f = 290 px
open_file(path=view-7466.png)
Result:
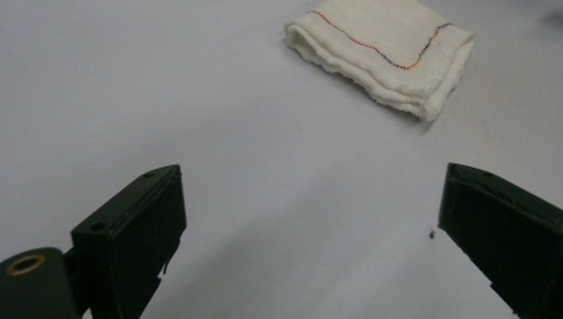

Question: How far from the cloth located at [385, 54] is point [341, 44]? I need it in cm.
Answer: The 3D distance between point [341, 44] and the cloth located at [385, 54] comes to 3.6cm.

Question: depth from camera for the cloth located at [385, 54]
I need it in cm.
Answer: The camera is separated from the cloth located at [385, 54] by 22.7cm.

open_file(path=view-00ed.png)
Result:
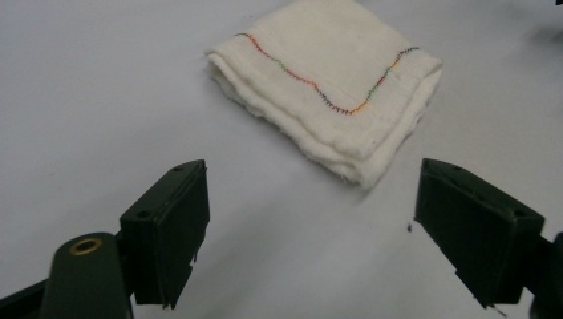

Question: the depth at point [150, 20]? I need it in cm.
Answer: The depth of point [150, 20] is 22.2cm.

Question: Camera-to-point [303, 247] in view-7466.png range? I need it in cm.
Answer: The camera sees point [303, 247] in view-7466.png at a depth of 14.0cm.

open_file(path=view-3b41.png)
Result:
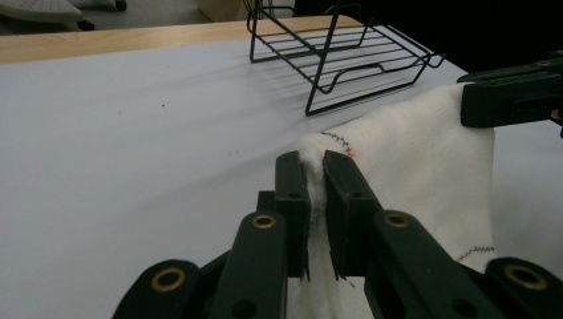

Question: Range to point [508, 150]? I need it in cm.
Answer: From where the picture was taken, point [508, 150] is about 32.3cm away.

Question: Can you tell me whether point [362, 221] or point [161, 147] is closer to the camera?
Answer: Comparing point [362, 221] and point [161, 147], the smaller distance from the camera belongs to point [362, 221].

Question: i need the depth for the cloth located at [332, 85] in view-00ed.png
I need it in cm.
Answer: The distance between the camera and the cloth located at [332, 85] in view-00ed.png comes out to 19.1cm.

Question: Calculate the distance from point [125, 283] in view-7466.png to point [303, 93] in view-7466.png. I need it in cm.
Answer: The estimated distance from point [303, 93] in view-7466.png to point [125, 283] in view-7466.png is 17.1cm.

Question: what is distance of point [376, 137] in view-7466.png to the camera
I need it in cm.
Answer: Measured from the camera, point [376, 137] in view-7466.png is 19.1cm away.

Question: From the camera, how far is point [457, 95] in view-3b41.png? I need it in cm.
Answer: The camera sees point [457, 95] in view-3b41.png at a depth of 15.1cm.

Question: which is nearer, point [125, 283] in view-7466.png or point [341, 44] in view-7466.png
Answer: Weighing point [125, 283] in view-7466.png against point [341, 44] in view-7466.png for camera distance, the nearer is point [125, 283] in view-7466.png.

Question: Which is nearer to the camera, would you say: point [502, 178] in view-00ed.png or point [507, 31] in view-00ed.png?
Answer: Of point [502, 178] in view-00ed.png and point [507, 31] in view-00ed.png, the camera is closer to point [502, 178] in view-00ed.png.

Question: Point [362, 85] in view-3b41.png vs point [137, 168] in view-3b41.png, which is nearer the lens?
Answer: In the depth comparison of point [362, 85] in view-3b41.png and point [137, 168] in view-3b41.png, the closer one is point [137, 168] in view-3b41.png.

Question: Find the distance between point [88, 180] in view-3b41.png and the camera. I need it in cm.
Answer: The distance between the lens and point [88, 180] in view-3b41.png is 18.9cm.

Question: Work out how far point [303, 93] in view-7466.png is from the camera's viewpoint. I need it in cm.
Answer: The camera is separated from point [303, 93] in view-7466.png by 20.8cm.

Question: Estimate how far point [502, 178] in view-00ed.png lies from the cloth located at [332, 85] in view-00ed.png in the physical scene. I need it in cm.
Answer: Going straight from the cloth located at [332, 85] in view-00ed.png to point [502, 178] in view-00ed.png covers 13.0cm.

